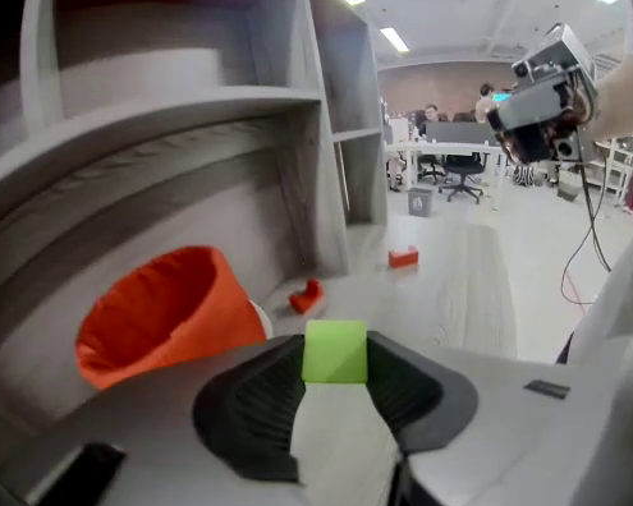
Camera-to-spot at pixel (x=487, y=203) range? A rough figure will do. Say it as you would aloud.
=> one thousand eight hundred ninety-eight millimetres
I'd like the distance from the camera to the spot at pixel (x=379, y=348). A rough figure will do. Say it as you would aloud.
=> eighty-three millimetres
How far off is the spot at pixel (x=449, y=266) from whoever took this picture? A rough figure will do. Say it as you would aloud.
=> three hundred sixty-two millimetres
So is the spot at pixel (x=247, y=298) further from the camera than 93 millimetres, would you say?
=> yes
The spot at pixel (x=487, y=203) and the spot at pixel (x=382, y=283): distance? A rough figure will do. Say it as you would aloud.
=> two thousand six hundred forty-two millimetres
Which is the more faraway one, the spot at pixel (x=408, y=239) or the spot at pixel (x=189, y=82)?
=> the spot at pixel (x=408, y=239)
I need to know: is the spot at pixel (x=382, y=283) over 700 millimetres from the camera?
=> no
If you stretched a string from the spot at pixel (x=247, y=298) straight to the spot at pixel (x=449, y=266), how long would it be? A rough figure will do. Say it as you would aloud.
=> three hundred ninety-two millimetres
